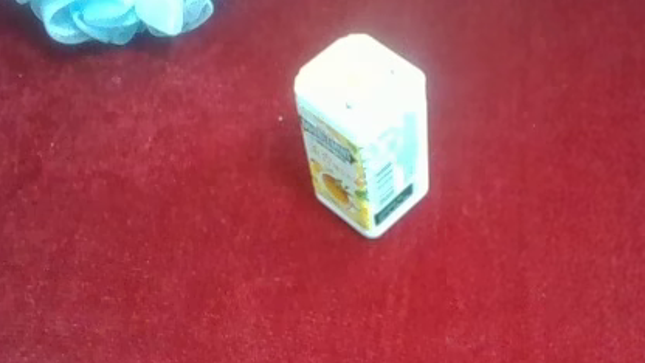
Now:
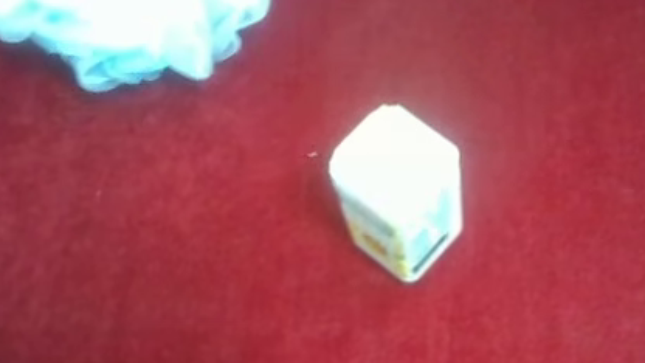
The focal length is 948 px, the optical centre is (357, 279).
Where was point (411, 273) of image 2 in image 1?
[374, 224]
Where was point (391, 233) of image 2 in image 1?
[353, 156]
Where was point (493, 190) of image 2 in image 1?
[464, 157]
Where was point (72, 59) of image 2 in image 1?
[40, 3]
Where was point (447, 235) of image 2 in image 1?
[412, 187]
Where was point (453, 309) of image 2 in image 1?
[416, 267]
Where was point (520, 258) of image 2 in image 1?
[488, 221]
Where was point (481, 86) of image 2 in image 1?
[456, 65]
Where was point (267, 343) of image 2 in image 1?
[215, 292]
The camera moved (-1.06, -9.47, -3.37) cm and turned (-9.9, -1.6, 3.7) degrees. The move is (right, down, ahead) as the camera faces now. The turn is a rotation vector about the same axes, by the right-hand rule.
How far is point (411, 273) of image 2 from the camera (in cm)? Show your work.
Same point in image 1: (374, 224)
Lens distortion: small
With the camera's turn undone = (374, 224) rotated by (9.9, 1.6, -3.7) degrees = (392, 54)
Disparity in y = 54 - 273 = -219 px
Pixels from centre = 54 - 279 = -225 px
Depth = (focal length * move down - pixels from centre * move ahead) / disparity = (948 * (-9.47) - (-225) * (-3.37)) / (-219) = (-8977.56 - 758.25) / (-219) = -9735.81 / (-219) = 44.5 cm
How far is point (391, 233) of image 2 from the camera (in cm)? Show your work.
Same point in image 1: (353, 156)
Lens distortion: small
With the camera's turn undone = (353, 156) rotated by (9.9, 1.6, -3.7) degrees = (366, -16)
Disparity in y = -16 - 233 = -249 px
Pixels from centre = -16 - 279 = -295 px
Depth = (focal length * move down - pixels from centre * move ahead) / disparity = (948 * (-9.47) - (-295) * (-3.37)) / (-249) = (-8977.56 - 994.15) / (-249) = -9971.71 / (-249) = 40.0 cm
